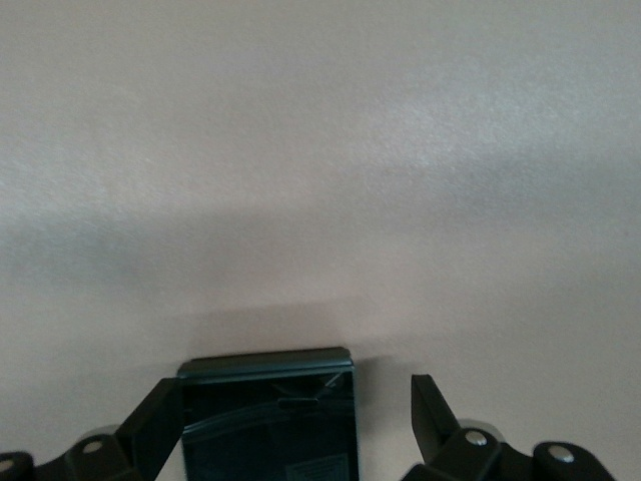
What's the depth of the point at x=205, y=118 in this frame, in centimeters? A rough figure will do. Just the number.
15
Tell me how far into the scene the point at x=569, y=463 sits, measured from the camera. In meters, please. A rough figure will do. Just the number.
0.09
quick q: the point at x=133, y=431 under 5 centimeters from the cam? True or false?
false
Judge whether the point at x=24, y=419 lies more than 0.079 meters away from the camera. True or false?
true
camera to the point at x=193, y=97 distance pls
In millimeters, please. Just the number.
151
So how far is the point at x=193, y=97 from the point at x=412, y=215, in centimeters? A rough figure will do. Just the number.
10
